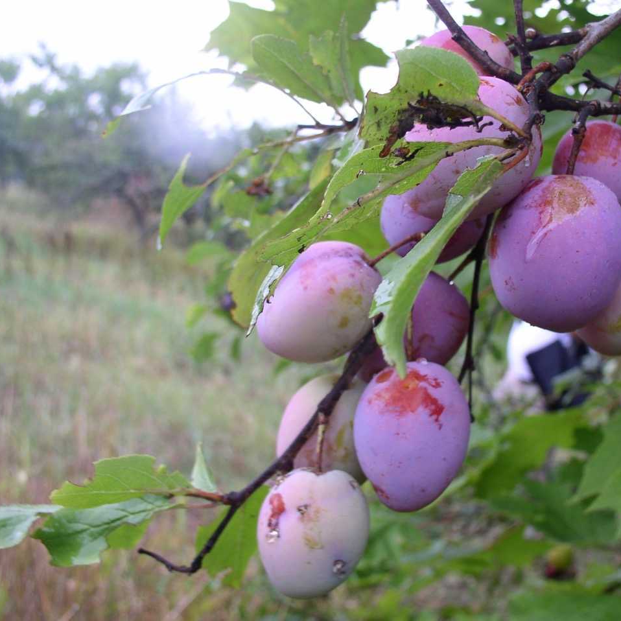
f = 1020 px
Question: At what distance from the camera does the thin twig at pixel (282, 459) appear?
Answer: 30.5 cm

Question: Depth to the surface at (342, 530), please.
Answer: 29.1 cm

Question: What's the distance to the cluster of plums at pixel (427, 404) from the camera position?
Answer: 28.0 cm

